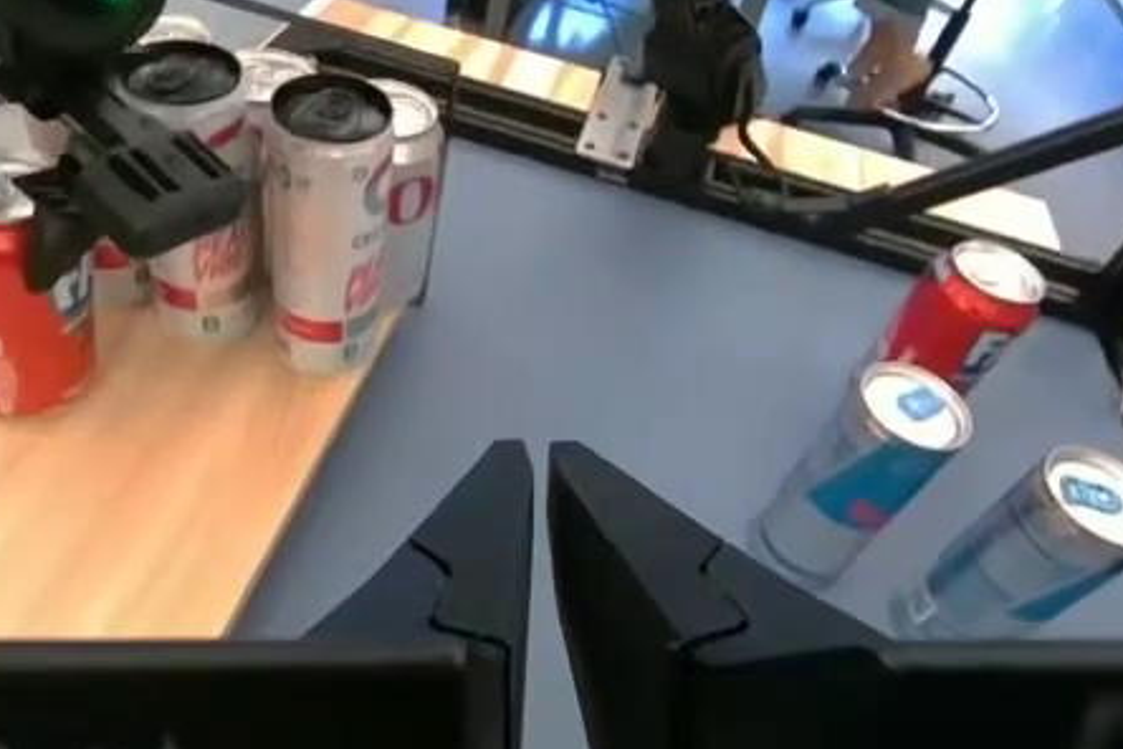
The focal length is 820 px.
depth of the slim can at (x=899, y=428)
Answer in mm. No need to be exact. Tell me briefly.
Around 373 mm.
depth of the white can at (x=332, y=140)
Answer in mm. No need to be exact. Tell me briefly.
Around 363 mm.
depth of the red can at (x=24, y=352)
Answer in mm. No need to be exact. Tell me briefly.
Around 386 mm.
Give an estimate of the overall length of the white can at (x=332, y=140). Answer in mm. No need to be exact. Tell me briefly.
I'd put the white can at (x=332, y=140) at 158 mm.
